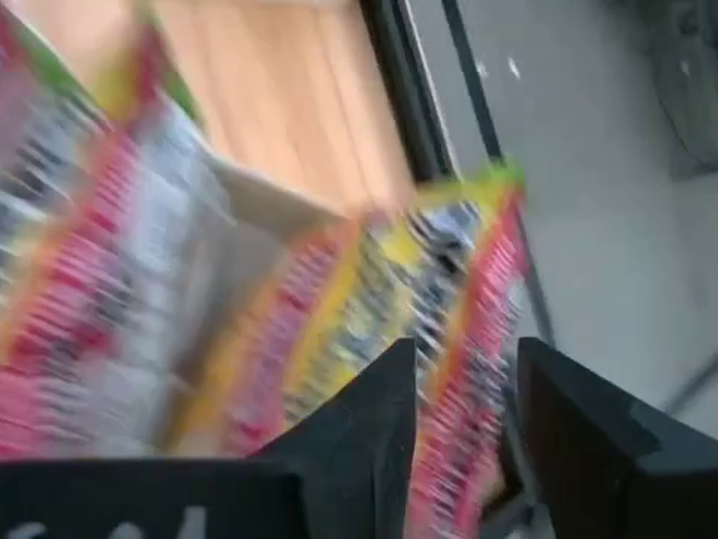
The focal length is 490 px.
Distance the end effector must still advance to draw level with the packet near (448, 300), in cm? 2.5 centimeters.
How far laterally do the gripper fingers have to travel to be aligned with the packet near (448, 300), in cm? 0.5 centimeters left.
vertical offset, wrist-cam image, gripper line to the packet near (448, 300)
(Unit: cm) 0.2 centimeters up.
